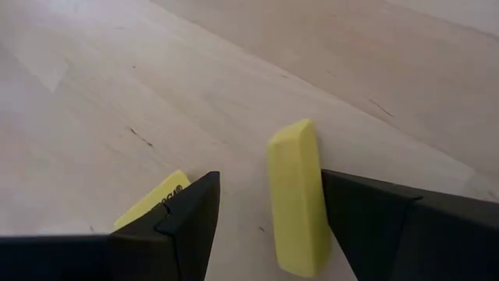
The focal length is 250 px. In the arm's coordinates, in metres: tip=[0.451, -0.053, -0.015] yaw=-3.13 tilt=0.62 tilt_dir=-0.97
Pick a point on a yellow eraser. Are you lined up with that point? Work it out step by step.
Yellow eraser: pixel (302, 231)
Spot straight below the gripper: (272, 182)
Gap right in the image ≈ 0.015 m
Gap up in the image ≈ -0.016 m
Image right, in the arm's axes = (cos(yaw), sin(yaw)) = (cos(-3.13), sin(-3.13)) = (-1.000, -0.012)
Image up, in the arm's axes = (-sin(yaw), cos(yaw)) = (0.012, -1.000)
Move = gap right × image right + gap up × image up = 0.015 × (-1.000, -0.012) + (-0.016) × (0.012, -1.000) = (-0.015, 0.016) m
New position = tip + move = (0.451, -0.053) + (-0.015, 0.016) = (0.436, -0.037) m
Distance to move = √((-0.015)² + 0.016²) = 0.022 m
Lined up (within 0.02 m)? 0.022 ≥ 0.02, so no
